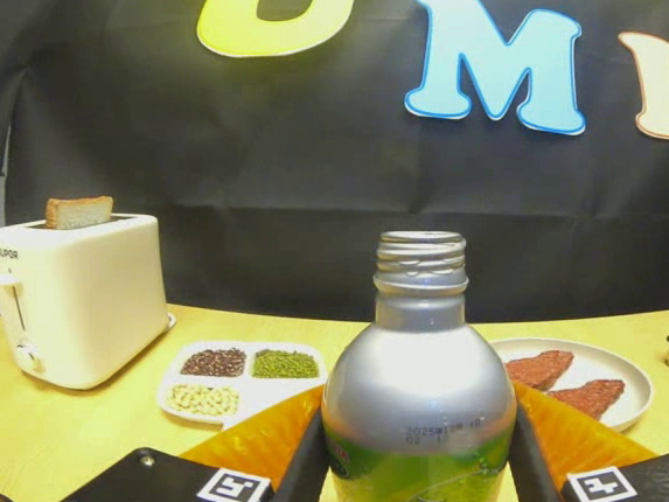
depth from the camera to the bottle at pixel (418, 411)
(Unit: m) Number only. 0.092
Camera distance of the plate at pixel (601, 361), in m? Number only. 0.314
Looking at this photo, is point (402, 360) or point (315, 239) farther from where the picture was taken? point (315, 239)
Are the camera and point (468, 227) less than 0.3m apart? no
